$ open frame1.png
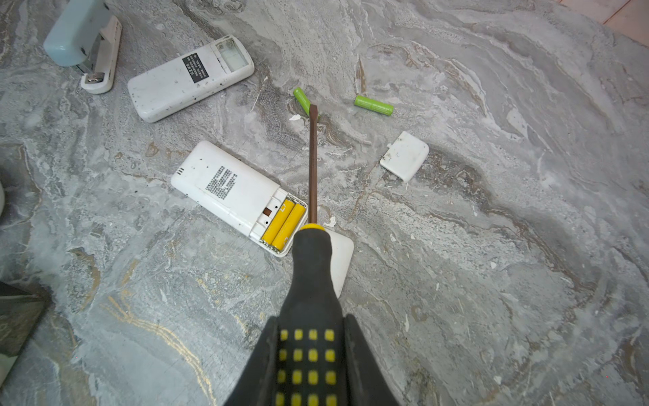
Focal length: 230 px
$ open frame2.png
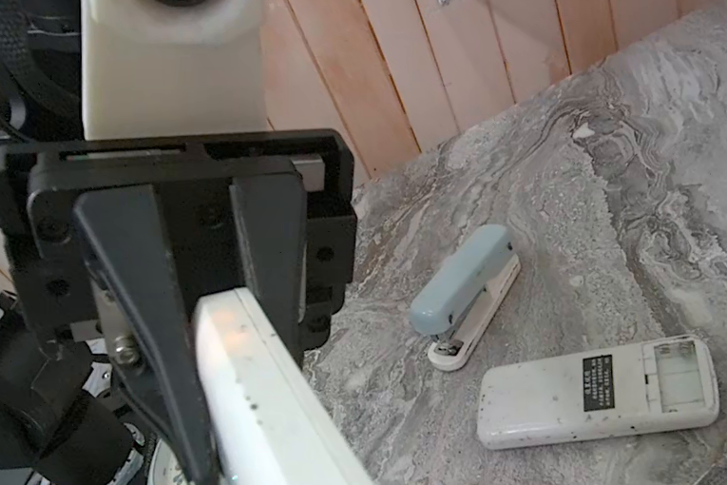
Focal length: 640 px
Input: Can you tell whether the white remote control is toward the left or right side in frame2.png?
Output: right
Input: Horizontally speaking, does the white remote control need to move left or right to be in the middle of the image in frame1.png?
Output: right
